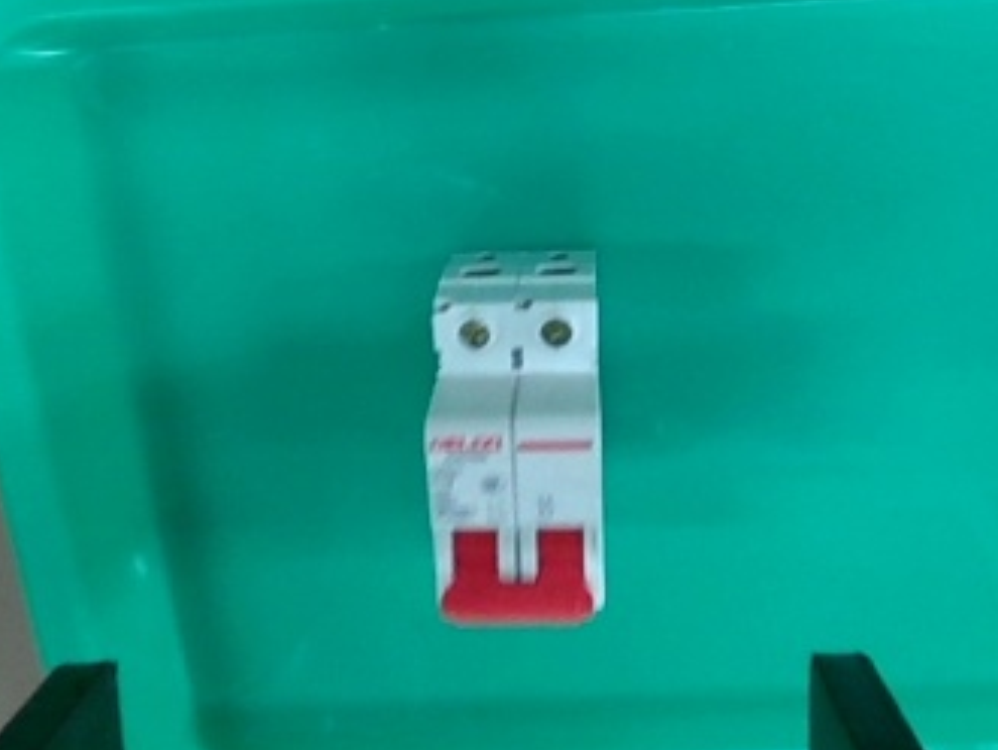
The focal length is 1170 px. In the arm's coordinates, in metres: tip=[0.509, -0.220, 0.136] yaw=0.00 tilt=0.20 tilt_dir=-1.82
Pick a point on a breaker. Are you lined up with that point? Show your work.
Breaker: pixel (518, 385)
Where the gripper would land: (502, 441)
Offset right in the picture ≈ 0.003 m
Offset up in the picture ≈ 0.005 m
Picture right, in the arm's axes = (cos(yaw), sin(yaw)) = (cos(0.00), sin(0.00)) = (1.000, 0.000)
Picture up, in the arm's axes = (-sin(yaw), cos(yaw)) = (0.000, 1.000)
Move = offset right × picture right + offset up × picture up = 0.003 × (1.000, 0.000) + 0.005 × (0.000, 1.000) = (0.003, 0.005) m
New position = tip + move = (0.509, -0.220) + (0.003, 0.005) = (0.512, -0.215) m
Length of the move = √(0.003² + 0.005²) = 0.006 m
Lined up (within 0.02 m)? 0.006 < 0.02, so yes
